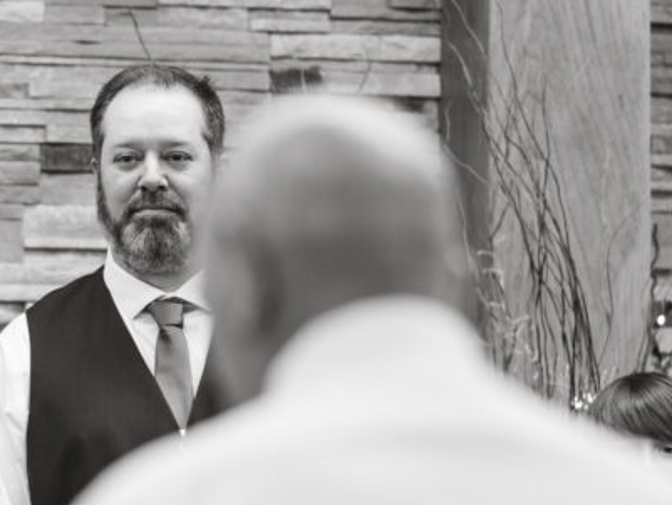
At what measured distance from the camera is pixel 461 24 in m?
9.38

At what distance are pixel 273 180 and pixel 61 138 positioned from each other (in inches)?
247

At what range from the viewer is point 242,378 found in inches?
115

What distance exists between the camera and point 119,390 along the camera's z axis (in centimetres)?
627

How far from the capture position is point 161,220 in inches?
249

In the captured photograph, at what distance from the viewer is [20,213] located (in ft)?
29.7

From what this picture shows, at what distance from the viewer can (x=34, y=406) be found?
623cm

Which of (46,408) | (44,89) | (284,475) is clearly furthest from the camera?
(44,89)

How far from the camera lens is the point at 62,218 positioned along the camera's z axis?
9081 mm

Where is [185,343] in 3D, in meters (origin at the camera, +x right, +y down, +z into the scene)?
(-0.22, 0.13, 6.40)

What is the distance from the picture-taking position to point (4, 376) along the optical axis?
6301 mm

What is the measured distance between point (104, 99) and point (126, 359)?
1.50ft

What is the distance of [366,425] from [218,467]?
0.10 metres

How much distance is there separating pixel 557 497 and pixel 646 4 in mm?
6644

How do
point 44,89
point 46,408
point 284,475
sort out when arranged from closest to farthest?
point 284,475 → point 46,408 → point 44,89

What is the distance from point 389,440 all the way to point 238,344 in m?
0.23

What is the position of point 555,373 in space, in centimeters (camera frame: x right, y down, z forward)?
(44, 24, 876)

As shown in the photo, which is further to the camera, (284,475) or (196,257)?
(196,257)

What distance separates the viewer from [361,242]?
2831 millimetres

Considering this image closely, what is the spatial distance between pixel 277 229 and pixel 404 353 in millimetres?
132

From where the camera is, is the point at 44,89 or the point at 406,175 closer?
the point at 406,175

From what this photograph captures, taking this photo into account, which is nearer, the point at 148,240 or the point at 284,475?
the point at 284,475

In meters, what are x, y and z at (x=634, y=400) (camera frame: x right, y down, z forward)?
(0.44, 0.22, 6.44)
